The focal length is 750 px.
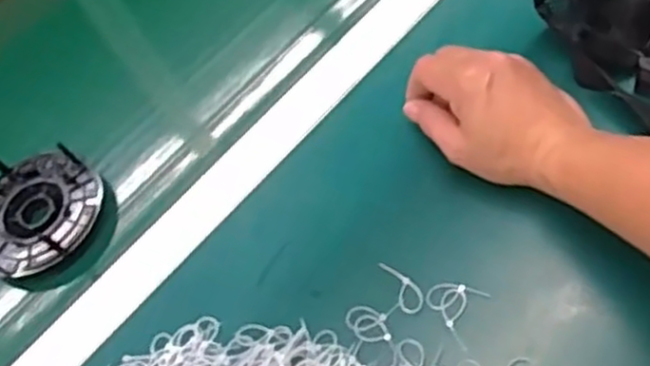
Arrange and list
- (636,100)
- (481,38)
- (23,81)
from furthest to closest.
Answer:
(23,81) → (481,38) → (636,100)

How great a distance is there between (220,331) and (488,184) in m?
0.202

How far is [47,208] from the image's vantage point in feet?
1.895

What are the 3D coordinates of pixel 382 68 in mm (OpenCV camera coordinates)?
(45, -88, 576)

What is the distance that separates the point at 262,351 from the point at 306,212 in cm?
10.6

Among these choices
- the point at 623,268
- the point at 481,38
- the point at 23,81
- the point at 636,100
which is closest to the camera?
the point at 623,268

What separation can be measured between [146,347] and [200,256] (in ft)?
0.234

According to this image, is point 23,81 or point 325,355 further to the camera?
point 23,81

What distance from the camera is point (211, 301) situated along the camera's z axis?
20.27 inches

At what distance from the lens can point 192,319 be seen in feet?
1.674

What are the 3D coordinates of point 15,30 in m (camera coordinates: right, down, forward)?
(-0.326, -0.162, 0.813)

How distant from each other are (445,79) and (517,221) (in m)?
0.104

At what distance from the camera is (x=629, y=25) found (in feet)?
1.657

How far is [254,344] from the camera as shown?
1.590 feet

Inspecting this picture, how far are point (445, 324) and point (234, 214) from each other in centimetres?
17.7

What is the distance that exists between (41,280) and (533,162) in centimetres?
35.3

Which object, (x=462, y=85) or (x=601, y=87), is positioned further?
(x=601, y=87)

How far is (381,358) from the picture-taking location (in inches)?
18.23

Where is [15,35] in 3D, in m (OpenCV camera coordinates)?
(-0.327, -0.157, 0.816)

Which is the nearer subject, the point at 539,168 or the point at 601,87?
the point at 539,168

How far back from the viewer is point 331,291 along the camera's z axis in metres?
0.499

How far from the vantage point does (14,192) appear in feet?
1.918

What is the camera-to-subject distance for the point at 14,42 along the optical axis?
820mm
